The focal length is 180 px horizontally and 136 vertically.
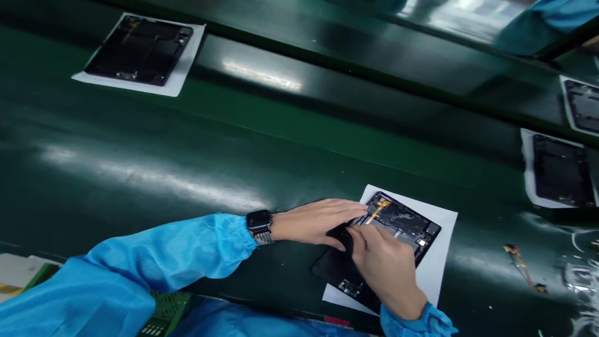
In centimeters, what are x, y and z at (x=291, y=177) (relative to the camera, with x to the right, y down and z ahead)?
(-1.6, 2.5, 34.9)

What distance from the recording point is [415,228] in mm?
352

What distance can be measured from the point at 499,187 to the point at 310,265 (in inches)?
19.59

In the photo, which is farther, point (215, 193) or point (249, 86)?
point (249, 86)

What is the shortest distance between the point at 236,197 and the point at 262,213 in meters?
0.07

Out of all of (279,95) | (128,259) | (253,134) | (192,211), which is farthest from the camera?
(279,95)

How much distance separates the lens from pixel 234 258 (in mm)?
227

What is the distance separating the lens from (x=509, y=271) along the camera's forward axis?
0.36 meters

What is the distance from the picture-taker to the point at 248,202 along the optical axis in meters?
0.31

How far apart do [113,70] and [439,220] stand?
76.3 cm

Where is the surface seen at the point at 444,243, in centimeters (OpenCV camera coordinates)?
(27.9, 19.3, 35.0)

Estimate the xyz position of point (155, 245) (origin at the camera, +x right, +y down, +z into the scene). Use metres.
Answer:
(-0.184, 0.131, 0.207)

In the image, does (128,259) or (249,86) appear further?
(249,86)

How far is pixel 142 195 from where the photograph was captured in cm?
29.2

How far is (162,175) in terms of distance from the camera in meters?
0.31

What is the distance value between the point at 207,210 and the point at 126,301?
16.7 centimetres

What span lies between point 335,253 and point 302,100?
422mm

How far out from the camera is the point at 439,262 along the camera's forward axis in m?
0.33

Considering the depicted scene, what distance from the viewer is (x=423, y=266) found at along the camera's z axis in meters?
0.32

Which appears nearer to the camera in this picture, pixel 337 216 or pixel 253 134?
pixel 337 216

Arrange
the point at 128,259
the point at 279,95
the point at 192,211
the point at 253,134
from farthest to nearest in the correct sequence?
the point at 279,95 → the point at 253,134 → the point at 192,211 → the point at 128,259

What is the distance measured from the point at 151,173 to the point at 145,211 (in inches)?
3.51

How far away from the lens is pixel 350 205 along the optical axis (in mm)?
311
